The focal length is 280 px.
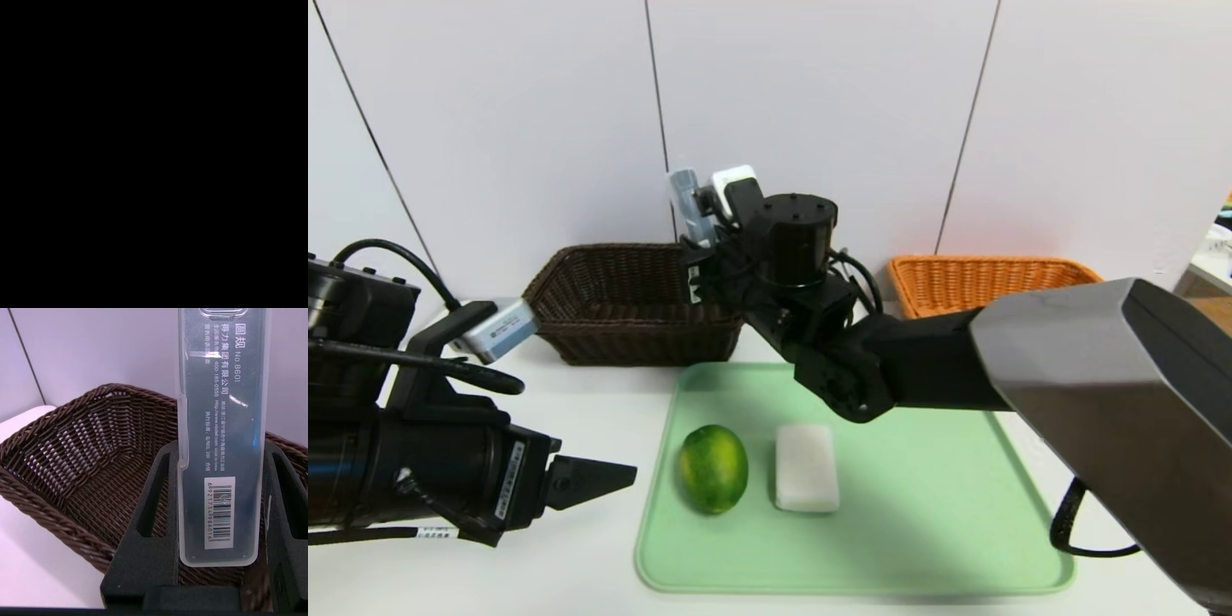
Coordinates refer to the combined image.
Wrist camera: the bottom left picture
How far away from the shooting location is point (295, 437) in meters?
0.27

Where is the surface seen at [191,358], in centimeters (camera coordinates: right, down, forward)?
(1.3, -3.5, 9.5)

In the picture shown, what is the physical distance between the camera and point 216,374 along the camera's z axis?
9.5 centimetres

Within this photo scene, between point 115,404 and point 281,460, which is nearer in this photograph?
point 281,460

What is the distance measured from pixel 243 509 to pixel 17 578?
0.28 metres

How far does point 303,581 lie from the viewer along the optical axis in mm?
59

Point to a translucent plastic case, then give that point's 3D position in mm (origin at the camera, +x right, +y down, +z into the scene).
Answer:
[223,436], at (26, -10, 100)

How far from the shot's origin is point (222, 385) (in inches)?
3.77

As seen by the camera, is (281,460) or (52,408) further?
(52,408)

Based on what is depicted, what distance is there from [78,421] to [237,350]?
0.30 m

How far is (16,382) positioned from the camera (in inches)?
21.16

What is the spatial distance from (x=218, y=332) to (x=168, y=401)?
0.822ft

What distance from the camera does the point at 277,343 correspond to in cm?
23.2

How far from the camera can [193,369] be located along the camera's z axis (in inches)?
3.76

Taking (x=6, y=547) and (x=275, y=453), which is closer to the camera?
(x=275, y=453)

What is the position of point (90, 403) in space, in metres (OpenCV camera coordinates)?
(-0.081, -0.076, 0.375)

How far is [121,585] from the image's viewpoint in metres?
0.07

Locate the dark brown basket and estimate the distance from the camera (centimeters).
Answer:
(44, 448), 34.4 centimeters

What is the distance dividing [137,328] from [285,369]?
0.617 ft
